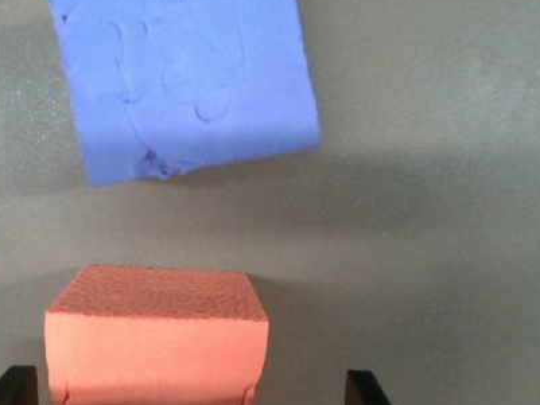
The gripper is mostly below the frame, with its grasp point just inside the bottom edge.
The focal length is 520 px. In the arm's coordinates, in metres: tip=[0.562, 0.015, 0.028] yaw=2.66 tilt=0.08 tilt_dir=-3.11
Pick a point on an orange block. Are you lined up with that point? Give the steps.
Orange block: at (156, 350)
Spot straight below the gripper: (192, 399)
Offset right in the image: about -0.009 m
Offset up in the image: about 0.024 m
Image right, in the arm's axes = (cos(yaw), sin(yaw)) = (cos(2.66), sin(2.66)) = (-0.886, 0.463)
Image up, in the arm's axes = (-sin(yaw), cos(yaw)) = (-0.463, -0.886)
Move = offset right * image right + offset up * image up = -0.009 * (-0.886, 0.463) + 0.024 * (-0.463, -0.886) = (-0.003, -0.025) m
New position = tip + move = (0.562, 0.015) + (-0.003, -0.025) = (0.559, -0.010) m
Length of the move = sqrt((-0.003)^2 + (-0.025)^2) = 0.025 m
Lined up (within 0.02 m)? 0.025 >= 0.02, so no
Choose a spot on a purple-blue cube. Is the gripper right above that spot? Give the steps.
Purple-blue cube: at (177, 24)
Spot straight below the gripper: (192, 399)
Offset right in the image: about -0.002 m
Offset up in the image: about 0.107 m
Image right, in the arm's axes = (cos(yaw), sin(yaw)) = (cos(2.66), sin(2.66)) = (-0.886, 0.463)
Image up, in the arm's axes = (-sin(yaw), cos(yaw)) = (-0.463, -0.886)
Move = offset right * image right + offset up * image up = -0.002 * (-0.886, 0.463) + 0.107 * (-0.463, -0.886) = (-0.048, -0.096) m
New position = tip + move = (0.562, 0.015) + (-0.048, -0.096) = (0.514, -0.081) m
Length of the move = sqrt((-0.048)^2 + (-0.096)^2) = 0.107 m
Lined up (within 0.02 m)? 0.107 >= 0.02, so no
